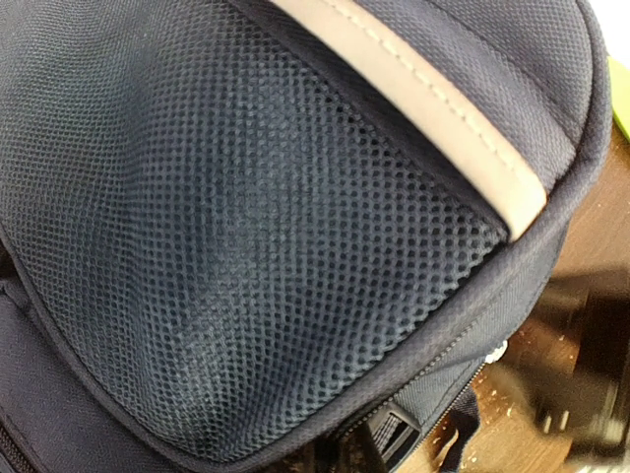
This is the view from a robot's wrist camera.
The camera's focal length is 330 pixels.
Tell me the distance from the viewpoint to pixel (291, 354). 5 cm
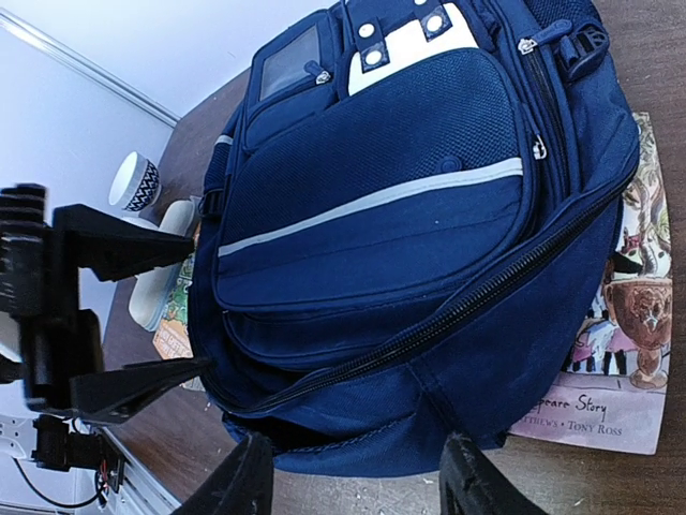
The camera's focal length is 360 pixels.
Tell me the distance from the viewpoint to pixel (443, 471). 9 cm
